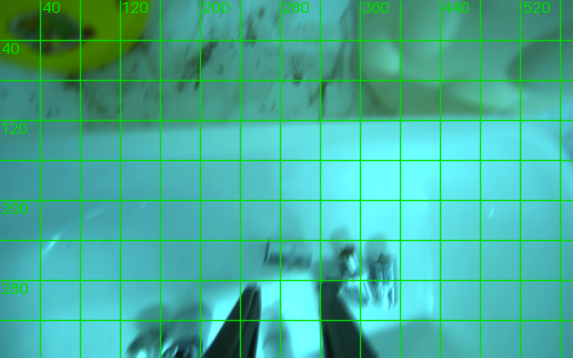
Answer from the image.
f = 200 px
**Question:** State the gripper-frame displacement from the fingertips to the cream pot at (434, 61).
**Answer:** My fingers reach the cream pot at (434, 61) once I move 5.4 centimeters right, 9.2 centimeters up and 2.3 centimeters forward.

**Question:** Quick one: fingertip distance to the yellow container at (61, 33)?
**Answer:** Measured from the fingertips, the yellow container at (61, 33) is 11.8 centimeters away.

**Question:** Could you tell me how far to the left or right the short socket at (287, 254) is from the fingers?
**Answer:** The horizontal offset in the image from the tool tip to the short socket at (287, 254) is 0.1 centimeters left.

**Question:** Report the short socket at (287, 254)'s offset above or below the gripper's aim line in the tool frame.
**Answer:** In gripper coordinates, the vertical delta from the gripper's pointing axis to the short socket at (287, 254) is 0.1 centimeters up.

